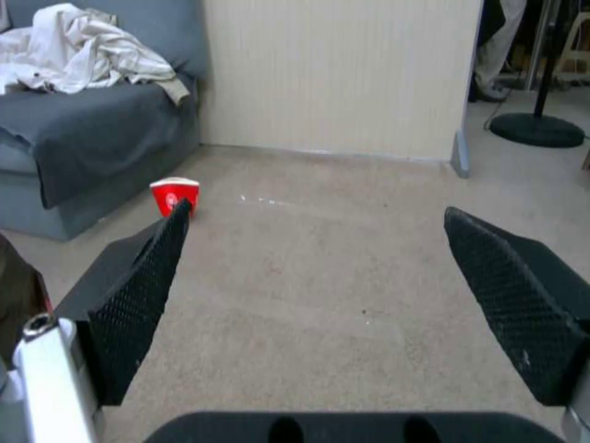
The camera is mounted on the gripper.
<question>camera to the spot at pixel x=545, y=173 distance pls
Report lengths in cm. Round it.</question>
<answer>approx. 125cm</answer>
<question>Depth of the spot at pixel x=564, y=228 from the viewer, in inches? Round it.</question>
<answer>approx. 36in</answer>
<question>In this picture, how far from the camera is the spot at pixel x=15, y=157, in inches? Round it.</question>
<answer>approx. 31in</answer>
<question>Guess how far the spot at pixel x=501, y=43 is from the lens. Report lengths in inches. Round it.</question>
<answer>approx. 81in</answer>
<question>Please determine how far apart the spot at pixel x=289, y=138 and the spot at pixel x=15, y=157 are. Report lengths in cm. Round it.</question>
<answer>approx. 99cm</answer>
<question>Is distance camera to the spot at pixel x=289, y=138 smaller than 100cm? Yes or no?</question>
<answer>no</answer>
